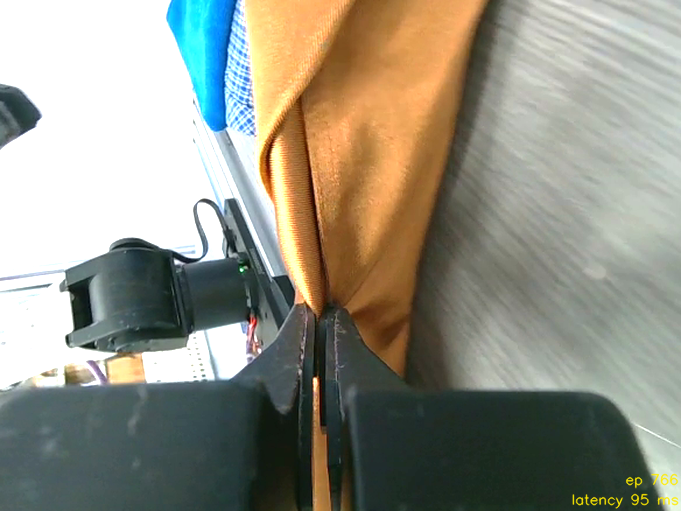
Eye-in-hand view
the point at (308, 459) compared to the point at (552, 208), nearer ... The point at (308, 459).
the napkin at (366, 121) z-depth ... 13.0 cm.
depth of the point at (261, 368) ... 9.0 cm.
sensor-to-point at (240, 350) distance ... 56.0 cm.
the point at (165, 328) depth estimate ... 36.1 cm.
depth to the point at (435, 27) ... 13.0 cm.
